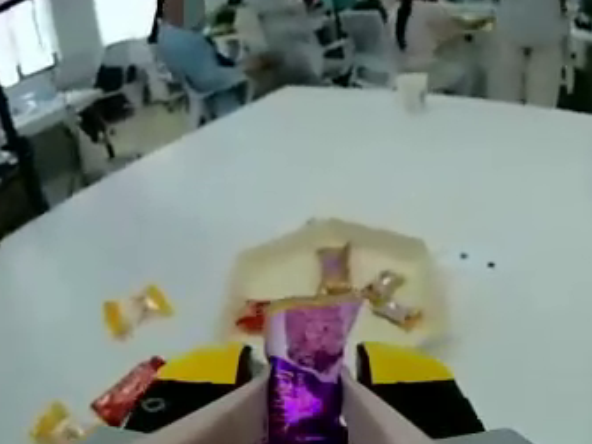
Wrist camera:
From the lens, the spot at pixel <158, 271> is about forty-four centimetres away.
The distance between the lens and the spot at pixel <87, 241> is fifty-two centimetres.
The depth of the spot at pixel <257, 161> is sixty-seven centimetres.
Going straight from the spot at pixel <310, 414> to the spot at pixel <257, 161> covers sixty centimetres.
Of the spot at pixel <474, 75> and the spot at pixel <310, 414>, the more distant from the viewpoint is the spot at pixel <474, 75>.
The camera sees the spot at pixel <18, 52> at a depth of three hundred twenty-five centimetres.
The spot at pixel <64, 147> appears at a camera distance of two hundred fifteen centimetres.
Measured point to point, the spot at pixel <474, 75> and the spot at pixel <18, 52> are four hundred eighty-one centimetres apart.
